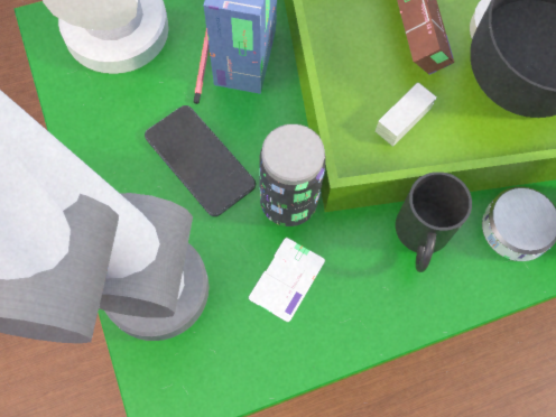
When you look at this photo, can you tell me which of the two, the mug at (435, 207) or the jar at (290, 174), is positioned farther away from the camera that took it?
mug
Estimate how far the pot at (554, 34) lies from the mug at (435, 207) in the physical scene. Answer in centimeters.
28.7
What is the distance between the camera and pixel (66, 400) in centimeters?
142.2
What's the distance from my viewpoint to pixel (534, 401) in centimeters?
143.7
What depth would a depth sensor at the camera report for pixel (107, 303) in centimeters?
64.2
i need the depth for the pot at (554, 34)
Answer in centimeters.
87.4
